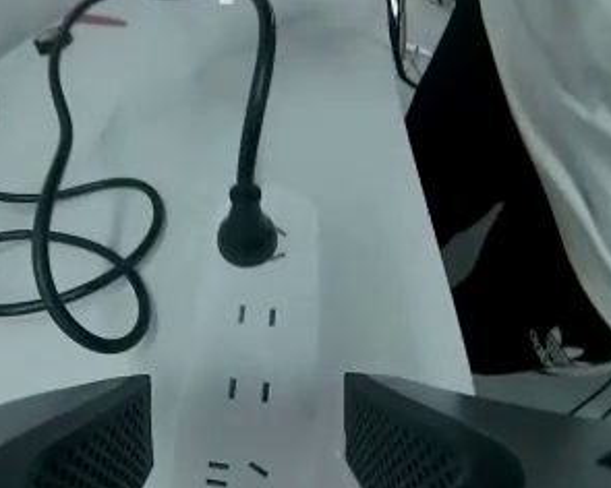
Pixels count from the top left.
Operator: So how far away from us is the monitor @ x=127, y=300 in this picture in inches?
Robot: I can't find the monitor in this picture.
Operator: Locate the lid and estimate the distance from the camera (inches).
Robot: I don't see the lid anywhere in the frame.
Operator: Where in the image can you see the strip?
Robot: x=245, y=362
